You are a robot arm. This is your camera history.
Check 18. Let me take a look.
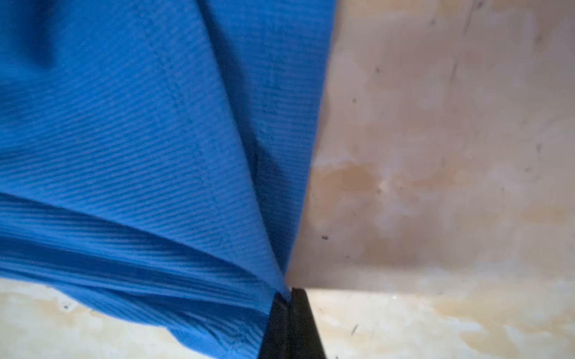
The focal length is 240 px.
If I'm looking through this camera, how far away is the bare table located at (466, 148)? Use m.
Approximately 0.076m.
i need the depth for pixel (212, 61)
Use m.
Approximately 0.068m.
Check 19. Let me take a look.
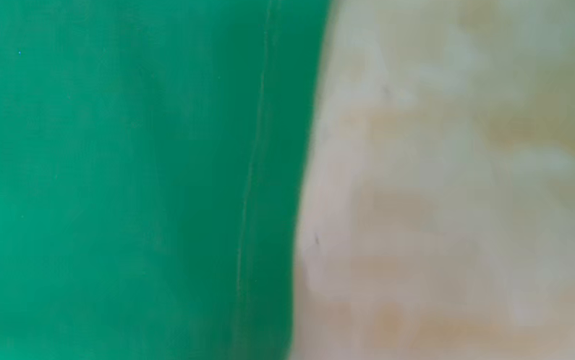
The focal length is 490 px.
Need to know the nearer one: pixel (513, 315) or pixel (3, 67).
Pixel (3, 67).
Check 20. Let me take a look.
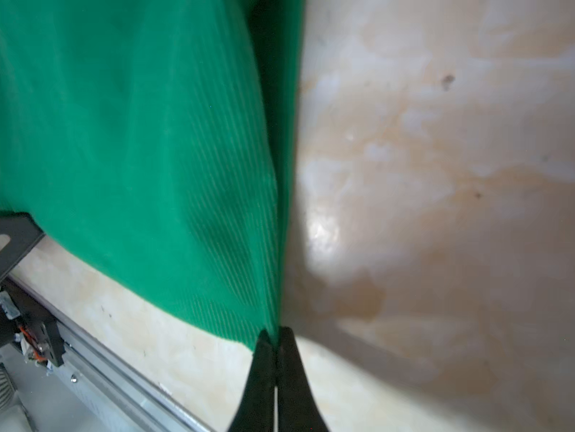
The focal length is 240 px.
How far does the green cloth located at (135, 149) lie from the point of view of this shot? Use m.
Approximately 0.089m.
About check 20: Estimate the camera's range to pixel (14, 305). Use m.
Approximately 0.274m.
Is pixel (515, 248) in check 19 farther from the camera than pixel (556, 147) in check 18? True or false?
True.
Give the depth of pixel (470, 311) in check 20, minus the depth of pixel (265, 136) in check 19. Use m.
-0.063m.
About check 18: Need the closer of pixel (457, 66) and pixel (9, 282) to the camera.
Pixel (457, 66).
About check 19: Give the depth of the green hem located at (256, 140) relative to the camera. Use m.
Approximately 0.135m.
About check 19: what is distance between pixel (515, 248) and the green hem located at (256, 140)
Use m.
Approximately 0.071m.
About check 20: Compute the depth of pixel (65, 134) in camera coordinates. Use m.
Approximately 0.114m.
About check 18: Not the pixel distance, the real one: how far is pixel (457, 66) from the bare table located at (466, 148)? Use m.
Approximately 0.024m.
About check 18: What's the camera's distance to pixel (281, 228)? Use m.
Approximately 0.094m.
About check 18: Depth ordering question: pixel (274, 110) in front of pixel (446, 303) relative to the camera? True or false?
True.
